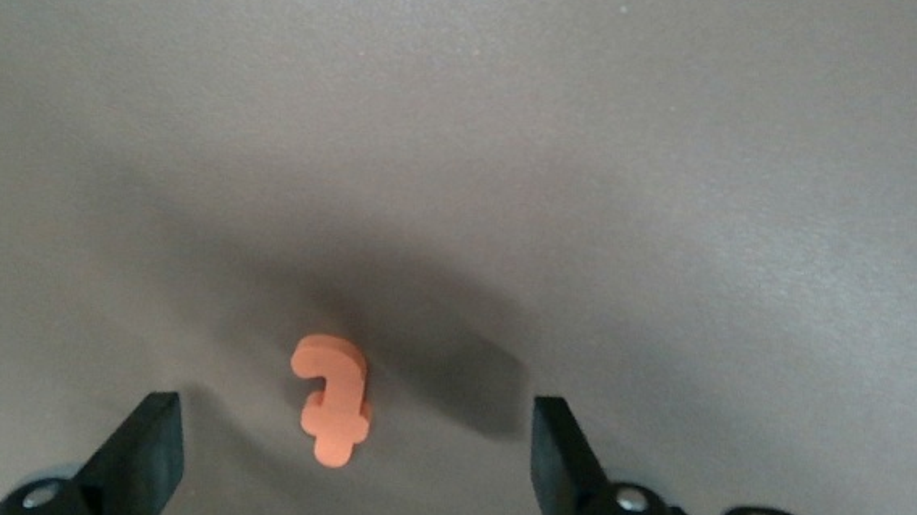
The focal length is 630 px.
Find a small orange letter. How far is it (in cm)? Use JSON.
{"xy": [338, 414], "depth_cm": 14.9}
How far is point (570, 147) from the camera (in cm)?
14.5
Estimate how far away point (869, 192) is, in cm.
14.4
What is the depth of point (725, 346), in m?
0.151
